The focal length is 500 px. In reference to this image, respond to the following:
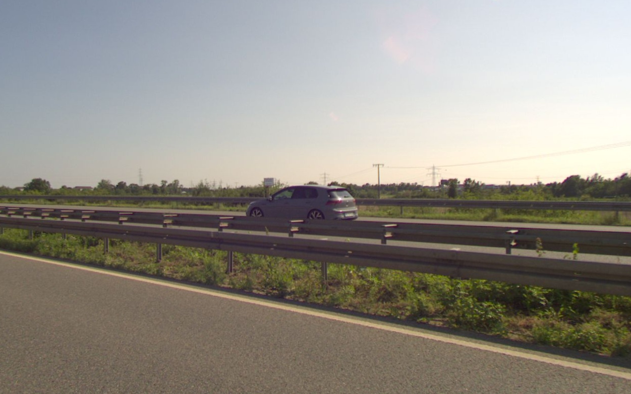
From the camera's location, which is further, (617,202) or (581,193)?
(581,193)

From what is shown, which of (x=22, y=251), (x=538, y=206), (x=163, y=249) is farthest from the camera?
(x=538, y=206)

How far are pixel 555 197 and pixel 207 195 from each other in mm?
22716

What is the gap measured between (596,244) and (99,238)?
34.7 ft

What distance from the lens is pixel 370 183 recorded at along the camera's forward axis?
625 inches

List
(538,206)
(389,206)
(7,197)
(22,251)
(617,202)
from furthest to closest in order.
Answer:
(7,197) → (538,206) → (617,202) → (389,206) → (22,251)

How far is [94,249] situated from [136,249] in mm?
1247

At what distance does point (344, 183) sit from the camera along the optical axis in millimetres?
16340

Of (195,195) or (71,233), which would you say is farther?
(195,195)

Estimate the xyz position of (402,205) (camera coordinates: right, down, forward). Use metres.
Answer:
(2.59, 0.23, 15.62)

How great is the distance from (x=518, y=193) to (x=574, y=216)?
5.27 meters

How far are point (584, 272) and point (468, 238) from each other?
2.99m

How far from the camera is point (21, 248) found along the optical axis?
38.3ft

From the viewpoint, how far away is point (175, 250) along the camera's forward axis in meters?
10.4

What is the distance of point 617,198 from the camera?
18.3 m

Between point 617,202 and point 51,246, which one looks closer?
point 51,246

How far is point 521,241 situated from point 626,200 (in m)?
12.8

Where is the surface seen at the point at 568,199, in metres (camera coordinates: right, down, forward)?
(9.00, 0.07, 19.16)

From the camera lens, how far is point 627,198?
59.5ft

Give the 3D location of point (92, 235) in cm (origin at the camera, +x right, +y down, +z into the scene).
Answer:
(-487, 81, 1057)

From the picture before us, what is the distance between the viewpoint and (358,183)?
1605 cm

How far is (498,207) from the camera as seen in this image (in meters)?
20.8

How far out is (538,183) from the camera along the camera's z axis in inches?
1030
